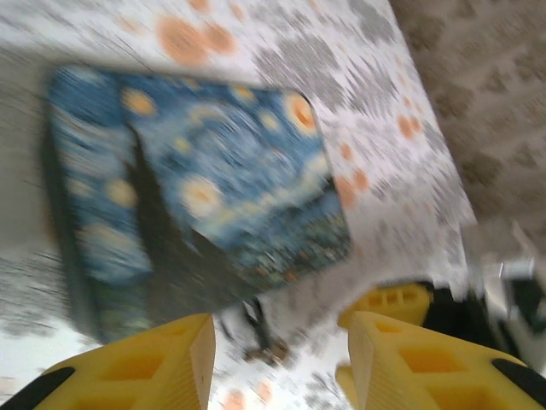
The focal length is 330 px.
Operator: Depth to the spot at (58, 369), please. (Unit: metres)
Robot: 0.063
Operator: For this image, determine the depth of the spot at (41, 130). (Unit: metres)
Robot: 0.200
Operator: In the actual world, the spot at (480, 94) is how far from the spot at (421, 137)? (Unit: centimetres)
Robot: 16.8
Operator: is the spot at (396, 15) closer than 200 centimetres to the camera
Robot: yes
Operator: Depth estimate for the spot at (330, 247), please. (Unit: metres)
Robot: 0.227
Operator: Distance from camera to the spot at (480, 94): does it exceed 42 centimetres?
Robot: yes
